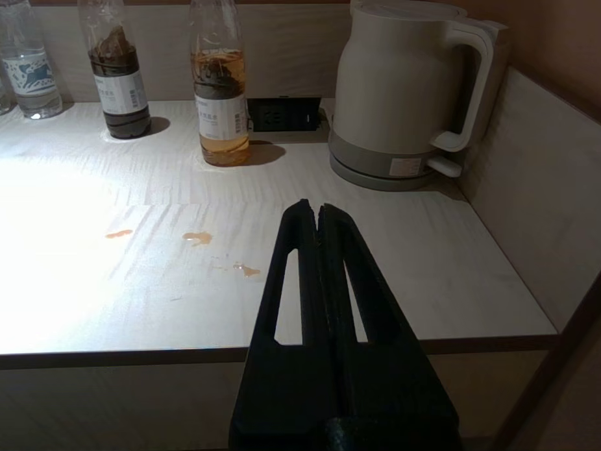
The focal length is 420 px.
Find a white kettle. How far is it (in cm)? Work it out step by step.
Location: (402, 60)
Endpoints: (337, 81), (490, 112)
Apparent size = √((490 − 337)² + (112 − 81)²) = 156 px
Real size ≈ 16.5 cm
Depth = focal length × real size ÷ apparent size = 420 × 16.5 ÷ 156 = 44.4 cm
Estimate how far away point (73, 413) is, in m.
0.358
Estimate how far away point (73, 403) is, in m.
0.349
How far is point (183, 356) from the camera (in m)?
0.322
